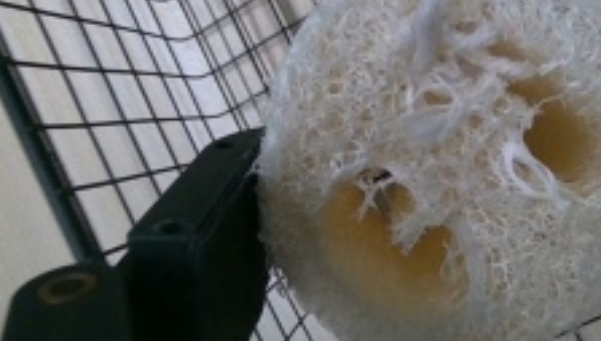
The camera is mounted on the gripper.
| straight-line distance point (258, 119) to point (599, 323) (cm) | 12 |
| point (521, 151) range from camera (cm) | 7 |
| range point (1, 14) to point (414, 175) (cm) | 19 |
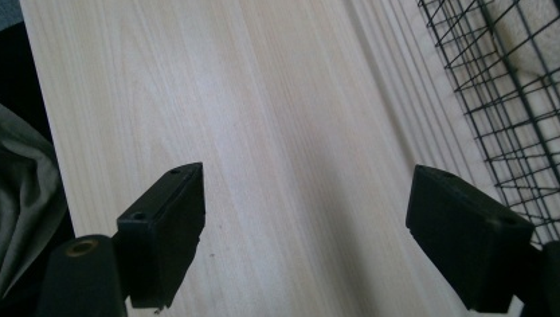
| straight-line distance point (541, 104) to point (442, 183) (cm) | 12 |
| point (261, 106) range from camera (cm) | 17 |
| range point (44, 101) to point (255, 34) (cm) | 15 |
